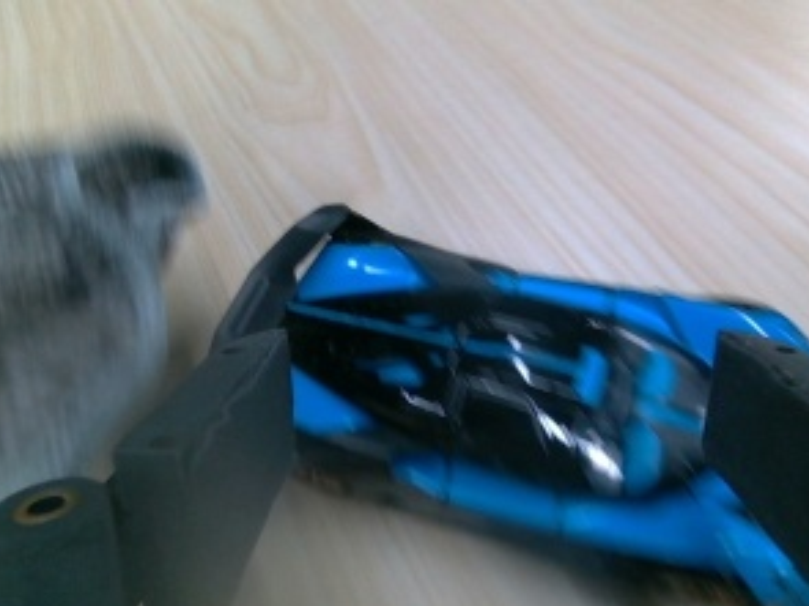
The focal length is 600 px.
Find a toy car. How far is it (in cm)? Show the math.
Position in the image: (500, 388)
Opposite edges: (501, 519), (574, 283)
Size in pixels = sqrt((574 - 501)**2 + (519 - 283)**2) = 247 px
Real size ~ 5.7 cm
Distance = focal length * real size / size in pixels = 600 * 5.7 / 247 = 13.8 cm
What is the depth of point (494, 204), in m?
0.194
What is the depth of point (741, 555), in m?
0.111
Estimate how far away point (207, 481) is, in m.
0.064
